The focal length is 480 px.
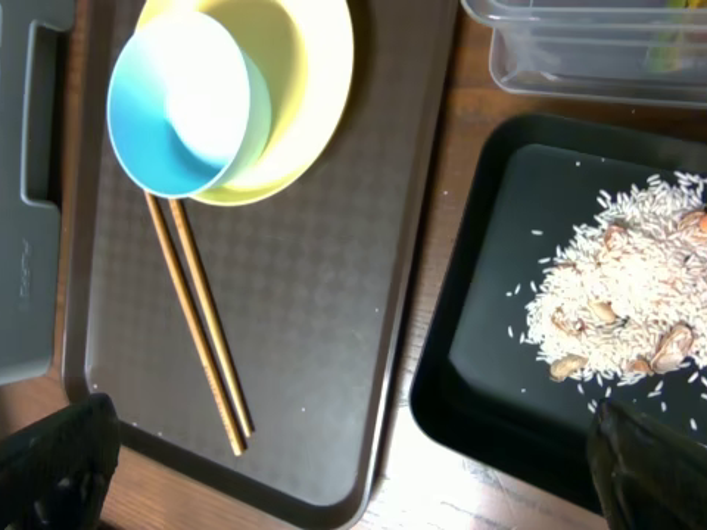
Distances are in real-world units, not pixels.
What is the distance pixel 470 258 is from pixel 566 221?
0.186 feet

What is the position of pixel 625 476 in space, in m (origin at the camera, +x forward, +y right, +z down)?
(0.084, 0.048, 0.037)

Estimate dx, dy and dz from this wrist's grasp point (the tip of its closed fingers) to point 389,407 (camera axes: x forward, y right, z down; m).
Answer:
(0.229, 0.026, 0.062)

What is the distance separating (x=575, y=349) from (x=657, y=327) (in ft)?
0.140

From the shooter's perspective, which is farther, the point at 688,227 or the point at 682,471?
the point at 688,227

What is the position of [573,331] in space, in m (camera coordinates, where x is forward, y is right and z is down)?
(0.270, 0.124, 0.038)

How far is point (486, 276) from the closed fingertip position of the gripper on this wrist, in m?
0.213

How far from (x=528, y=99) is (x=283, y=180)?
0.161m

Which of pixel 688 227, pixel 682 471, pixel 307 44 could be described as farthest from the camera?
pixel 307 44

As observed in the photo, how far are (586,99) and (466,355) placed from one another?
162 millimetres

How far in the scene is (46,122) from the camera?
408 mm

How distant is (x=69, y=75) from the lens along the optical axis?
16.03 inches

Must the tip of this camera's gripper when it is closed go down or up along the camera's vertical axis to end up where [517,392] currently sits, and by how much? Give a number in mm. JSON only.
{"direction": "down", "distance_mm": 42}

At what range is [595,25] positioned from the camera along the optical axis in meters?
0.181

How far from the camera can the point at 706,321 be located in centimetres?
24.6

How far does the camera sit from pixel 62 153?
0.420m

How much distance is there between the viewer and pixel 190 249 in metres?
0.370

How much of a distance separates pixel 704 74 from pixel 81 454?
29.0cm

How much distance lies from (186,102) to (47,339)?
0.266 metres

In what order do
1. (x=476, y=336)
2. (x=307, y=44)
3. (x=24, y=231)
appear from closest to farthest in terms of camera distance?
(x=476, y=336)
(x=307, y=44)
(x=24, y=231)

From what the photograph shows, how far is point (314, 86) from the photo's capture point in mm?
317

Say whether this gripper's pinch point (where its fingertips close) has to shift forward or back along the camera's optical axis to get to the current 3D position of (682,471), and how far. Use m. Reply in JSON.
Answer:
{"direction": "back", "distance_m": 0.025}

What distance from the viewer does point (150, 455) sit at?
404mm

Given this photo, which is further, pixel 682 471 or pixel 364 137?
pixel 364 137

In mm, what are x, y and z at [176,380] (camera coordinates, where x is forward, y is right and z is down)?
(391, -146, 95)

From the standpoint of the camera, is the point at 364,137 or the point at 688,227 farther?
the point at 364,137

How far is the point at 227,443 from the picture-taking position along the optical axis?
1.235 ft
